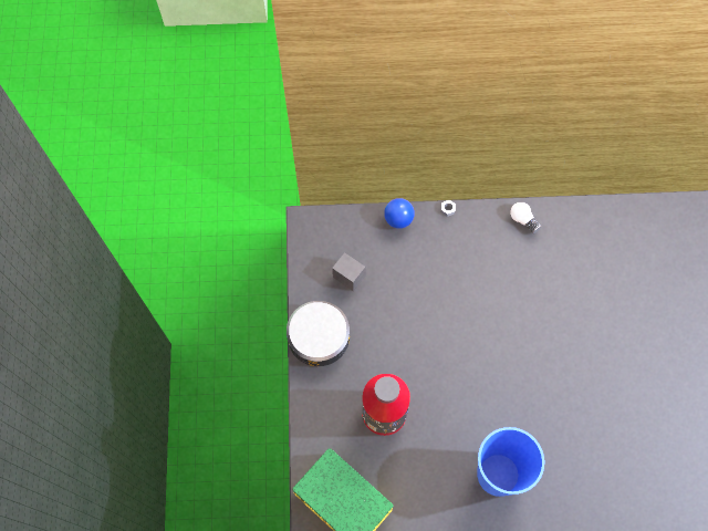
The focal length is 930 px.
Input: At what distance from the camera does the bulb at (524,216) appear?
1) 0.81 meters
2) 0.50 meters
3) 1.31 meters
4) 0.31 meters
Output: 3
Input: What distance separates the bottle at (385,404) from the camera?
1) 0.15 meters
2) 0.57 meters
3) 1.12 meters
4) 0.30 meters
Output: 3
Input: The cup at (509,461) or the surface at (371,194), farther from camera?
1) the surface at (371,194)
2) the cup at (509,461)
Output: 1
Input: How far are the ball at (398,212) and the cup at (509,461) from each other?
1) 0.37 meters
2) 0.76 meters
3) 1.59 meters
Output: 1
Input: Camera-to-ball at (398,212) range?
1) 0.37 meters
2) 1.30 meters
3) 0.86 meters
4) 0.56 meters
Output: 2
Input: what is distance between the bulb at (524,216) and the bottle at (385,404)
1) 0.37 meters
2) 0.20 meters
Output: 1
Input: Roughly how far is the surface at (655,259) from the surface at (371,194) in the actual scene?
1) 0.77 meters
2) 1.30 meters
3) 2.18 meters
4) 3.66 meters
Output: 1
